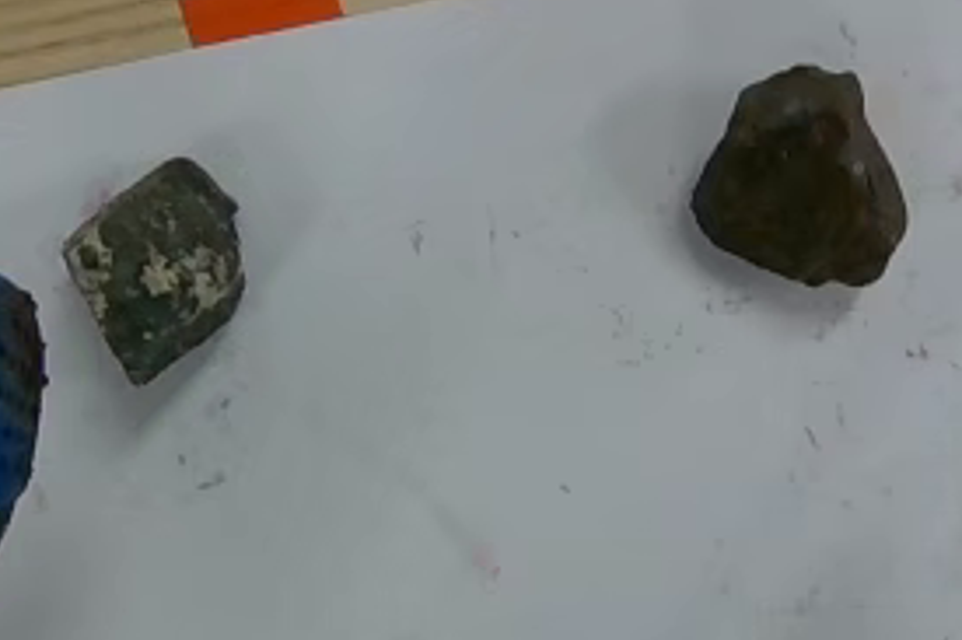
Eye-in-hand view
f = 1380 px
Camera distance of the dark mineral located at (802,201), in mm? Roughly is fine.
166 mm
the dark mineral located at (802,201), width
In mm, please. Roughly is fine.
26 mm
